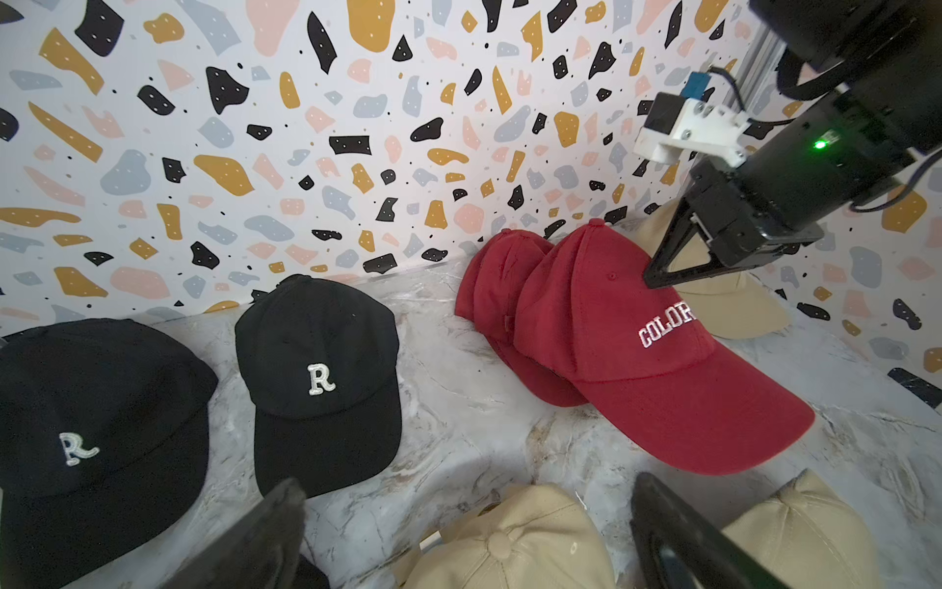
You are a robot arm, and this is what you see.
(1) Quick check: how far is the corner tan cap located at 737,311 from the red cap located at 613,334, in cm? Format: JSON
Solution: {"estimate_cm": 35.3}
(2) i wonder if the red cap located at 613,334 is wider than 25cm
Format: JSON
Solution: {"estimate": false}
